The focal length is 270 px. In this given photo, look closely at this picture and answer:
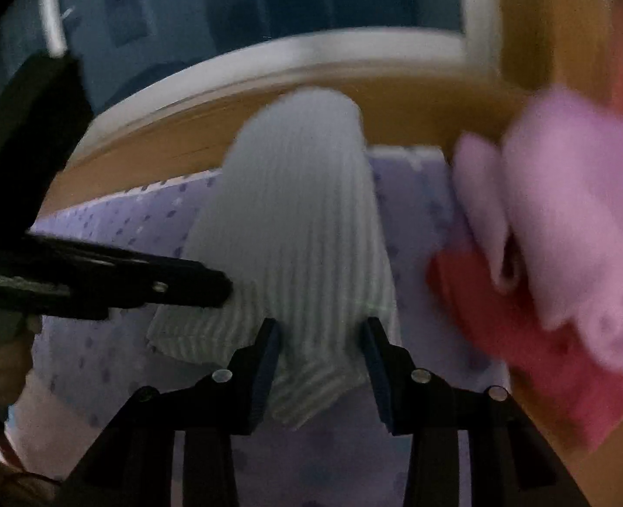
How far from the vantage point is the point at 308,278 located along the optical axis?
5.29 inches

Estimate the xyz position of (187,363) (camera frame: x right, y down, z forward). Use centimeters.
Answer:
(-7.8, 6.9, 14.5)

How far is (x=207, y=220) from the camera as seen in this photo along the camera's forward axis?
17.6cm

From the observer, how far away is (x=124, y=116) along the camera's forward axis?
1.067 ft

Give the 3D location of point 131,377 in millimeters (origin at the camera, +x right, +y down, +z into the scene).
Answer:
(-128, 87, 142)

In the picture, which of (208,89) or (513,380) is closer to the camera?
(513,380)

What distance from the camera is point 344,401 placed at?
0.391 feet

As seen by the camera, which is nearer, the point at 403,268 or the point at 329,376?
the point at 329,376

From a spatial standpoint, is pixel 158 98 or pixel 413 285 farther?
pixel 158 98

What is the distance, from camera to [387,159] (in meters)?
0.236

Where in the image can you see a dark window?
[225,30]

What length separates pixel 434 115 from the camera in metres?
0.214

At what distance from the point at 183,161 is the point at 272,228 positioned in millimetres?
206

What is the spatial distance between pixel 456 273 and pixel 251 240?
12.1 cm

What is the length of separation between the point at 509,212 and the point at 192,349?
194mm

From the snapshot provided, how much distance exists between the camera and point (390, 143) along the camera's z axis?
0.243 m

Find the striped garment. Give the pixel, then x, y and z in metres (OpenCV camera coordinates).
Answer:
[295, 208], at (-0.009, -0.026, 0.152)

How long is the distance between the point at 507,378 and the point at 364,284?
98mm

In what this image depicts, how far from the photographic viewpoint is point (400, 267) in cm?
16.3
